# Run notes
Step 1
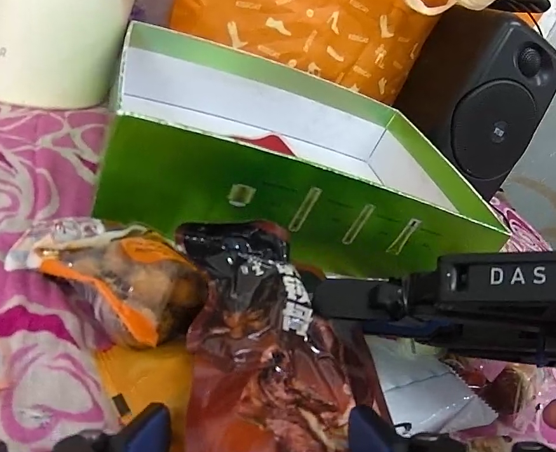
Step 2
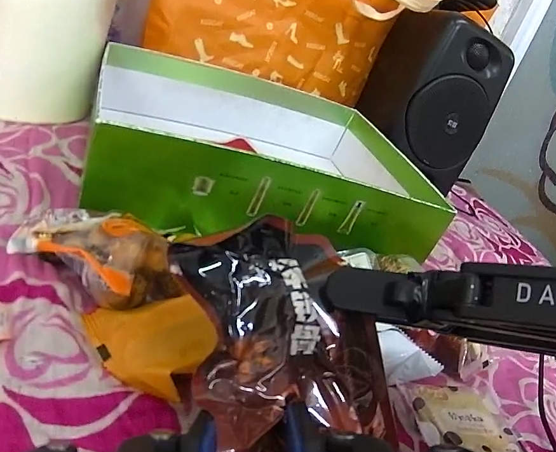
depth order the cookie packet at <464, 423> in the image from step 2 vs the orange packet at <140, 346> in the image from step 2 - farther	The cookie packet.
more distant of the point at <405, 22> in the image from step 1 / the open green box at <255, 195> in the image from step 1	The point at <405, 22> in the image from step 1.
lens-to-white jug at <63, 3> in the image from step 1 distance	0.30m.
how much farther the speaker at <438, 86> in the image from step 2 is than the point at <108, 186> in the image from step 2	0.21m.
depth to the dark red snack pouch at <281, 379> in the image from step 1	0.15m.
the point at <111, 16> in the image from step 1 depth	0.33m.
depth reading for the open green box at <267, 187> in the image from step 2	0.30m.
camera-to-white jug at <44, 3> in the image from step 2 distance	0.33m.
